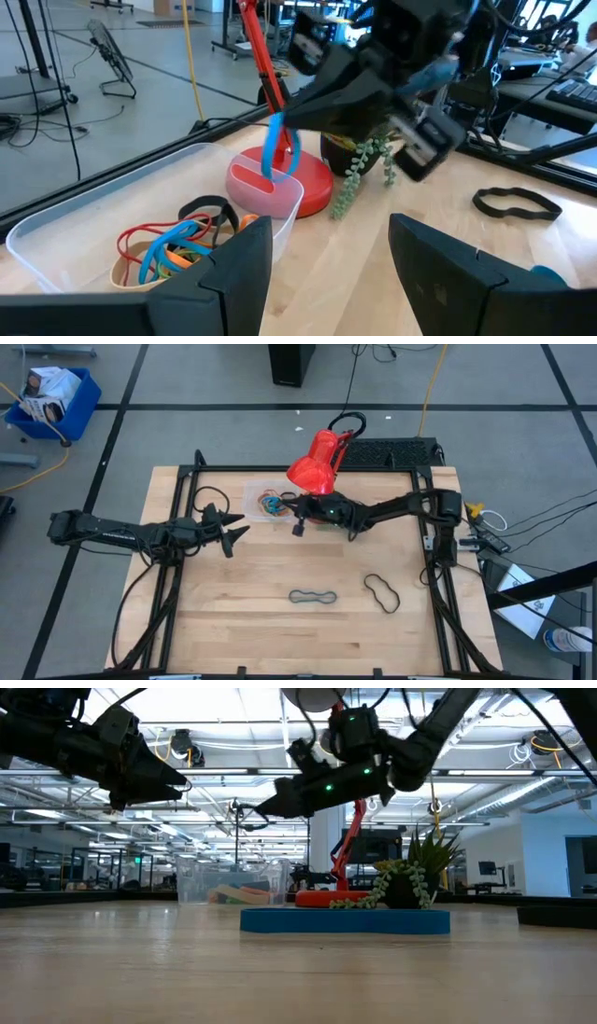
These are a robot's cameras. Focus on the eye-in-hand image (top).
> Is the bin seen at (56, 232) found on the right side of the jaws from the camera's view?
nope
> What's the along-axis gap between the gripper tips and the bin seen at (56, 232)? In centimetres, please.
approximately 16.6cm
